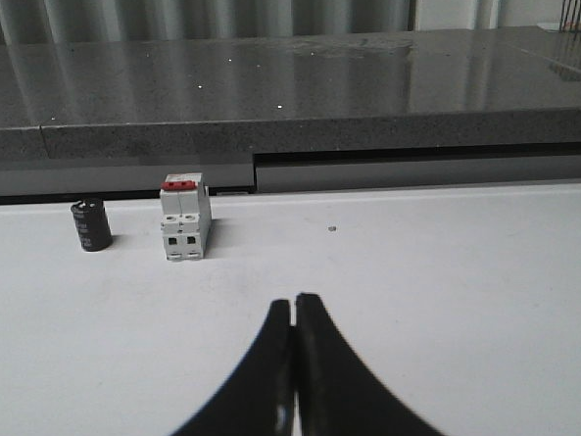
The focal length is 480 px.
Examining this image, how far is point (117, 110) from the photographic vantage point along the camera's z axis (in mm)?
576

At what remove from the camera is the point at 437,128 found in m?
0.538

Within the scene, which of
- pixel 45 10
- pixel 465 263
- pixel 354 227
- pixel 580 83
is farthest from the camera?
pixel 45 10

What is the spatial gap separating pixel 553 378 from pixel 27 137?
543mm

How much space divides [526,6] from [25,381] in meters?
1.117

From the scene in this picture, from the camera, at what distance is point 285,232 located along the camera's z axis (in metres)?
0.507

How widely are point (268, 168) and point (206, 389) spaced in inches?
11.74

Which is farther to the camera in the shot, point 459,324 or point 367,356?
point 459,324

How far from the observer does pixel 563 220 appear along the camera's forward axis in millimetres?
511

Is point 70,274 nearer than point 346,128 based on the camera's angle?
Yes

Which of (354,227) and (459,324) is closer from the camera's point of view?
(459,324)

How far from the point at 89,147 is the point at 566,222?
51.9 cm

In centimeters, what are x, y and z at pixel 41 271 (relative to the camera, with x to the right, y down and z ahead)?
(-23.4, 5.0, 46.0)

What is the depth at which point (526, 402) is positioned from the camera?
1.033ft

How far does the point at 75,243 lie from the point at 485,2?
943mm

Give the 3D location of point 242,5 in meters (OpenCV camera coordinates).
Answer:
(-0.100, -0.445, 1.001)

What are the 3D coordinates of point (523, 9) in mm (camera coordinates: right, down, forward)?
(497, -445, 1024)

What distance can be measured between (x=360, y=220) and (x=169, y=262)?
205 millimetres

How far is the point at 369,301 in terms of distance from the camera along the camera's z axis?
0.406 m

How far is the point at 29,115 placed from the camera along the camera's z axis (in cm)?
57.0

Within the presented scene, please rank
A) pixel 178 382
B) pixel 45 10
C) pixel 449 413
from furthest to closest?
pixel 45 10
pixel 178 382
pixel 449 413

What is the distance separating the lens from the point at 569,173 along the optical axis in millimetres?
588

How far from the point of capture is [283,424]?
0.069 m
